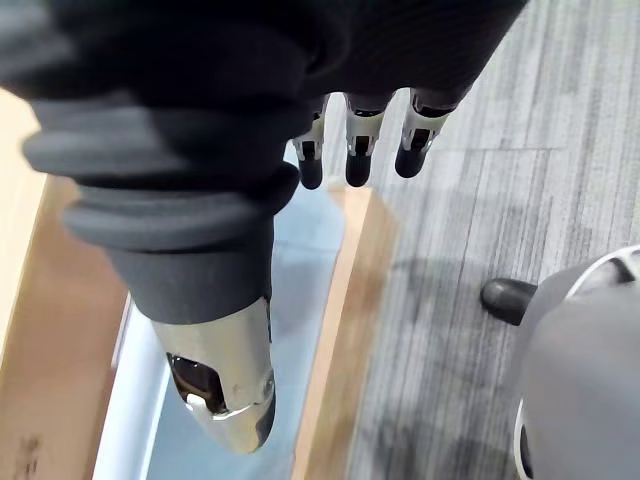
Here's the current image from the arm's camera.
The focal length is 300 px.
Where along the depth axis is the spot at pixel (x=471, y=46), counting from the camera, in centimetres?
Relative to the camera, the spot at pixel (x=471, y=46) sits at a depth of 6.4 cm.

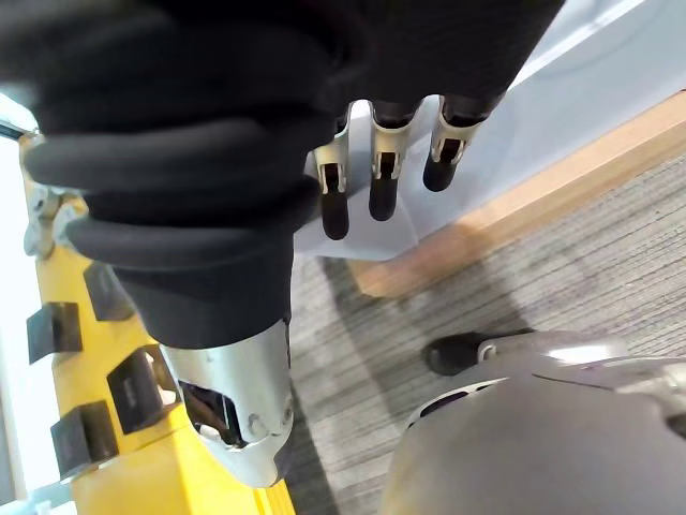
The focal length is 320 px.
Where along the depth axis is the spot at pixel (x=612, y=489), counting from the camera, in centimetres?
Relative to the camera, the spot at pixel (x=612, y=489) sits at a depth of 9.8 cm.

